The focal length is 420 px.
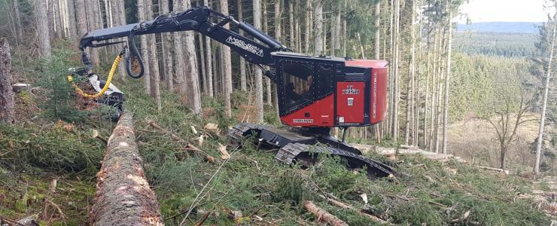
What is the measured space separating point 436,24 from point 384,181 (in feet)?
76.7

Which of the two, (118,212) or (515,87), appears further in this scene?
(515,87)

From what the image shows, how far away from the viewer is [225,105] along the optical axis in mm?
18219

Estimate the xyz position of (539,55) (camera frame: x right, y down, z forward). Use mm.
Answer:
(17436, -3850, 28406)

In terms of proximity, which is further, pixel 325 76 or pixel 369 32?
pixel 369 32

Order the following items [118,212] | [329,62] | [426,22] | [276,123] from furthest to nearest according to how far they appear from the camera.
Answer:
[426,22], [276,123], [329,62], [118,212]

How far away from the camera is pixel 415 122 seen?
90.0 feet

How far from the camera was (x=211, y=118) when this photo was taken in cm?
1186

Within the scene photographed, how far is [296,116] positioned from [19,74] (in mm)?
9712

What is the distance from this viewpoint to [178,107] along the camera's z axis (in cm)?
1247

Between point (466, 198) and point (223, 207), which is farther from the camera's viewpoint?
point (466, 198)

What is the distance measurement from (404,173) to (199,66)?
76.2ft

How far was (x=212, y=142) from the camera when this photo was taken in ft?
28.5

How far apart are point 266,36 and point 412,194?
14.1 ft

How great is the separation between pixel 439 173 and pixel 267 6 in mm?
15006

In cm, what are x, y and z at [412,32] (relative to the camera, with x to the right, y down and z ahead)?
(769, -466, 2447)

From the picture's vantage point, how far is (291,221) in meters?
5.06

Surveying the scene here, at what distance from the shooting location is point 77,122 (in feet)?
25.2

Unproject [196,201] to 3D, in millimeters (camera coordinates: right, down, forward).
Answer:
(-913, 989, 4750)

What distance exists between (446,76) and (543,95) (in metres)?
6.40

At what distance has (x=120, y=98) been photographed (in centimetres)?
944

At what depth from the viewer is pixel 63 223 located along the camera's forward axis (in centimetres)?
426

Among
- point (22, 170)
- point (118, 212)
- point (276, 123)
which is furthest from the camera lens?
point (276, 123)
